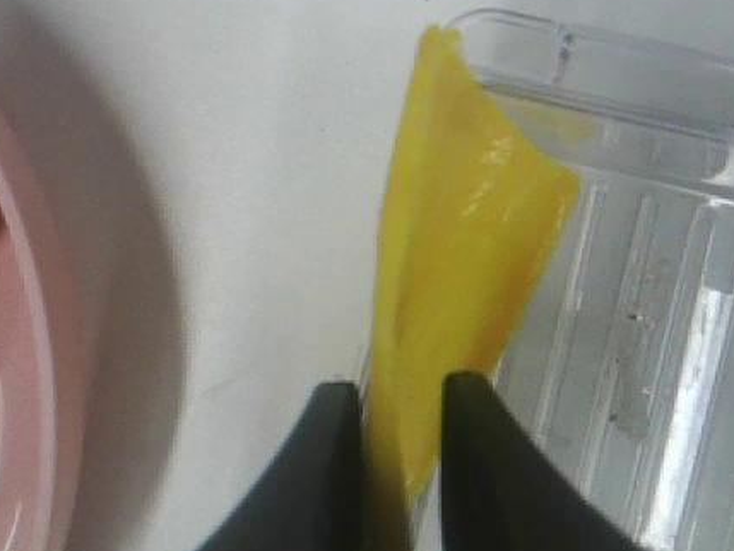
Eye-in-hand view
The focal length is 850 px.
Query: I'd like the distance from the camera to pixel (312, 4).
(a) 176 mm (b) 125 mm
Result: (a)
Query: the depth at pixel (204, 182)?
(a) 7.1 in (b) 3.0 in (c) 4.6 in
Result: (a)
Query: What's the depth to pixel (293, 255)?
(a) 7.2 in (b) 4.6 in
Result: (a)
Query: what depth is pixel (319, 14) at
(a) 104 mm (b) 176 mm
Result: (b)
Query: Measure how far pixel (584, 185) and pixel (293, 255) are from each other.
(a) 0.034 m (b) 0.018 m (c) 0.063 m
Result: (c)
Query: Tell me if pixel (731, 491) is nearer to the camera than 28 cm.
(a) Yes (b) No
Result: (a)
